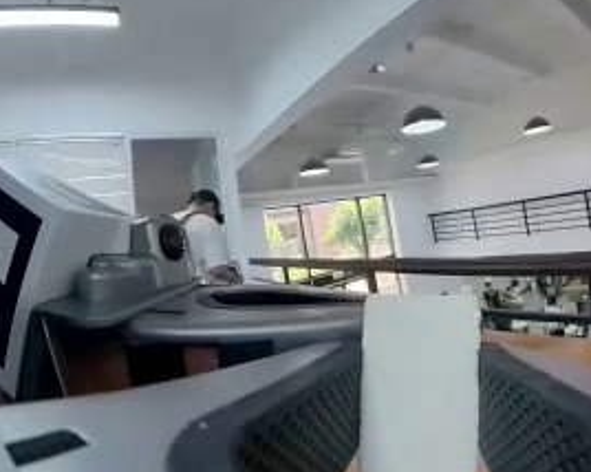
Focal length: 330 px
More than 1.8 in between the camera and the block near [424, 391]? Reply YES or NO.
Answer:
YES
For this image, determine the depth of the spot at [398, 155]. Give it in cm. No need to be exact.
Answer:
663 cm
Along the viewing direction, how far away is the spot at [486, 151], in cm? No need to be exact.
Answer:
580 cm
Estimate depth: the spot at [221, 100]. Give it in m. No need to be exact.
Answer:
3.60 m
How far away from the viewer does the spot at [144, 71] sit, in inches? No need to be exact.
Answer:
132 in
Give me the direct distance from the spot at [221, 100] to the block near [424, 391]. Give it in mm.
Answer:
3910 mm
